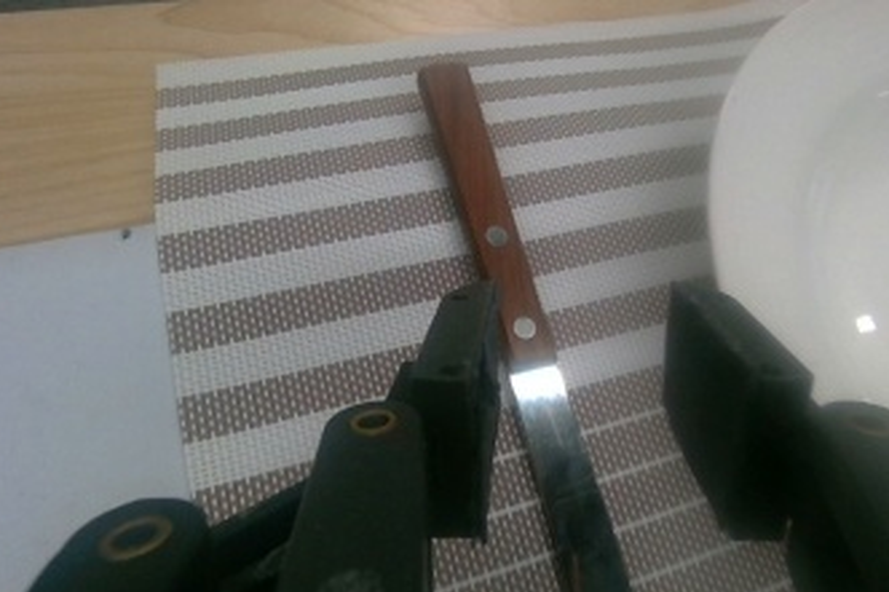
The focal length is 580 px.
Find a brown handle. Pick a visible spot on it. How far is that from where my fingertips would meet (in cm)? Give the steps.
Where the fingertips would meet: pixel (577, 354), depth ≈ 11.2 cm
Brown handle: pixel (448, 89), depth ≈ 17.6 cm
Forward = object depth - fingertip depth = 17.6 - 11.2 = 6.4 cm
Right of the fingertips ≈ -3.3 cm
Down from the fingertips ≈ -7.7 cm
Total distance = sqrt(forward^2 + right^2 + down^2) = sqrt(6.4^2 + (-3.3)^2 + (-7.7)^2) = 10.5 cm
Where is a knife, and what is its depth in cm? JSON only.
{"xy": [590, 558], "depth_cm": 14.0}
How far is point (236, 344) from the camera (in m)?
0.15
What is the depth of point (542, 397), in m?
0.15
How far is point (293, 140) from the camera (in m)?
0.17
